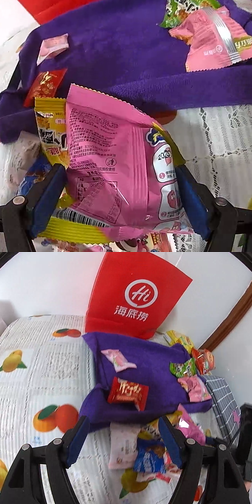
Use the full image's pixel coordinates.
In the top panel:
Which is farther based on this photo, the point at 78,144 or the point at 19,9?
the point at 19,9

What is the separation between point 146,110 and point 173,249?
0.120 meters

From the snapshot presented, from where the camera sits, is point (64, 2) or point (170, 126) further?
point (64, 2)

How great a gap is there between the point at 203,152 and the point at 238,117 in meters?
0.047

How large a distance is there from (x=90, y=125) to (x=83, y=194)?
1.67 inches

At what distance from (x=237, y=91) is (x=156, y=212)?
4.57 inches

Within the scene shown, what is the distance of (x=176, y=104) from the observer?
0.142 m

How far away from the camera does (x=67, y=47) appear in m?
0.231

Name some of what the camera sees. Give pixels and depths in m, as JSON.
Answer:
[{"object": "yellow packet", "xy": [50, 138], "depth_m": 0.120}, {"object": "pink wrapper", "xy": [221, 41], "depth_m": 0.112}, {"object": "big pink packet", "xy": [116, 168], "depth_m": 0.092}, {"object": "purple cloth", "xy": [116, 44], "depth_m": 0.205}, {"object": "red packet", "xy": [46, 85], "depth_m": 0.179}, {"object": "pale pink candy", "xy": [53, 47], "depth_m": 0.215}]

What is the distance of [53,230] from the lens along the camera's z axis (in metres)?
0.079

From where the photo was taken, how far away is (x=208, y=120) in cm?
13.7

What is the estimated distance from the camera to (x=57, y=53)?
227 mm

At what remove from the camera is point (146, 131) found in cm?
10.7

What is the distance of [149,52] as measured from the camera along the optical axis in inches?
7.23

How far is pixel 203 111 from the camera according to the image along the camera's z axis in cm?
14.2

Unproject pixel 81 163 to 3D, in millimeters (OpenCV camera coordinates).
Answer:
(-26, 22, 96)

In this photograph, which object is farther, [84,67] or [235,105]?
[84,67]

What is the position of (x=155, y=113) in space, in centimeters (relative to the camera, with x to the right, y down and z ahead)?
(2.7, -1.2, 15.2)
